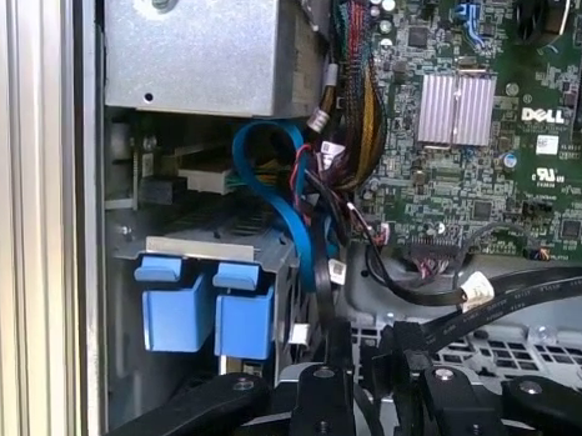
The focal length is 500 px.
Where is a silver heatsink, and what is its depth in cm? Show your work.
Position in the image: (456, 104)
Edge pixels: (420, 109), (491, 109)
Size in pixels = 491 - 420 = 71 px
Actual size ≈ 4.3 cm
Depth = focal length × actual size / size in pixels = 500 × 4.3 / 71 = 30.3 cm
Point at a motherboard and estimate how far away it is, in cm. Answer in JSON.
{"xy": [571, 119], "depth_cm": 30.5}
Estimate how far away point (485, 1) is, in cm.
29.7
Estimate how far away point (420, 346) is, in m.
0.142
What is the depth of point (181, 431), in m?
0.091
